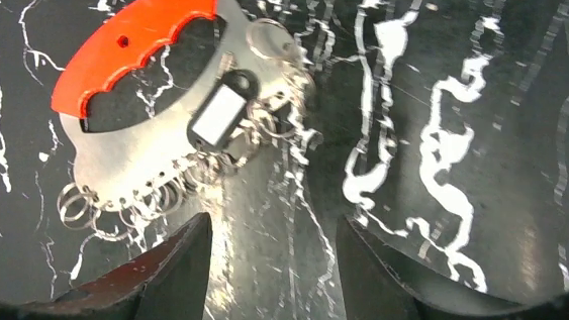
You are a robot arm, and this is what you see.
> Tell me the width of the white label at x=220, y=112 in the real world.
1.5 centimetres
> wondering how long the white label at x=220, y=112 is
3.0 centimetres
> I'm wondering how far the red handle at x=122, y=44 is from the white label at x=220, y=112.
6.7 centimetres
> Need depth of the white label at x=220, y=112 from the camera.
20.9 centimetres
